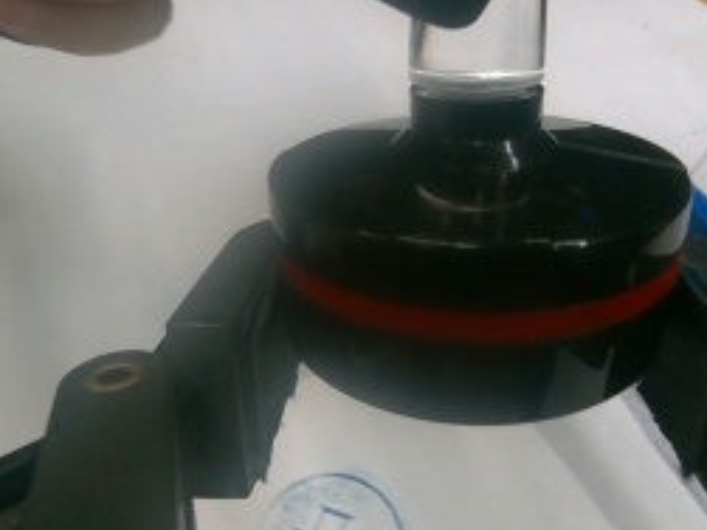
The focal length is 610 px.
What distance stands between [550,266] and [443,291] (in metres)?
0.01

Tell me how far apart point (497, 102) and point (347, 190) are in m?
0.02

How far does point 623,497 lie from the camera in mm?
176

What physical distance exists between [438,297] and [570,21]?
0.40m

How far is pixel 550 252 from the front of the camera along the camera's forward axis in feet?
0.22

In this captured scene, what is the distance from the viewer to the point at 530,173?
7.9 centimetres

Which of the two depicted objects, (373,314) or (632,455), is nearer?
(373,314)

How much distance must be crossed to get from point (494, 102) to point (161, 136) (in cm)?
23.2

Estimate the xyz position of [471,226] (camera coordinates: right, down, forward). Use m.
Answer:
(0.014, -0.004, 0.071)

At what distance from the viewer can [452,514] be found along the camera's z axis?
0.561ft

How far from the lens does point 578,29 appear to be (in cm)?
39.1

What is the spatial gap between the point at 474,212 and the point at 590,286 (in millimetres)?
16

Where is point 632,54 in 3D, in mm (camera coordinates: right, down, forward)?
(179, -135, 372)

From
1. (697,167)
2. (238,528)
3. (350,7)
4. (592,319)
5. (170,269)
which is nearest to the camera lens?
(592,319)

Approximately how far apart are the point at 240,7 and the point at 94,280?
225 millimetres

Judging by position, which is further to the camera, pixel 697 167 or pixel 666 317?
pixel 697 167

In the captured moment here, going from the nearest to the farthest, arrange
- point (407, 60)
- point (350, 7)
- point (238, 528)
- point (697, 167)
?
point (238, 528)
point (697, 167)
point (407, 60)
point (350, 7)

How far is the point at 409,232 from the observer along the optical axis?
71mm

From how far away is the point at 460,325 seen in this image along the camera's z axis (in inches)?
2.81

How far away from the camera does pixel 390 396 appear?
8.0 centimetres

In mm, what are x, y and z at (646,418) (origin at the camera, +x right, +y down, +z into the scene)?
(96, 50, 193)

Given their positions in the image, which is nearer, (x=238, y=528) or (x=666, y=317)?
(x=666, y=317)

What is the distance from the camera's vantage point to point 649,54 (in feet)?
1.23
